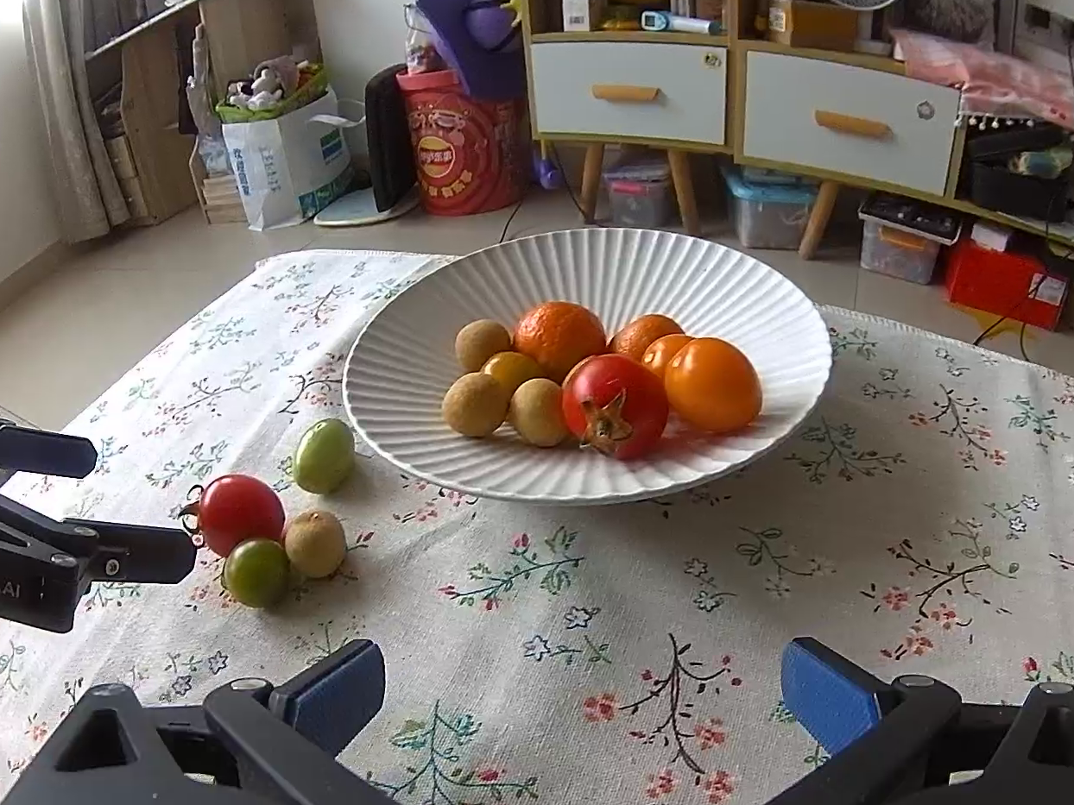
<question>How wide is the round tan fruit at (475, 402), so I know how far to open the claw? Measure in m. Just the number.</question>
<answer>0.024</answer>
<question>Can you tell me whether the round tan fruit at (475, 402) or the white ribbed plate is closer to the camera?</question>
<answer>round tan fruit</answer>
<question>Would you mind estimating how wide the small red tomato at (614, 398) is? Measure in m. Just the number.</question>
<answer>0.039</answer>
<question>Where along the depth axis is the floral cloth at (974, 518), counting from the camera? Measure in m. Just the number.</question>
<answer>0.239</answer>
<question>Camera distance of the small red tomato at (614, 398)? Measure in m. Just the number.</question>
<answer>0.217</answer>
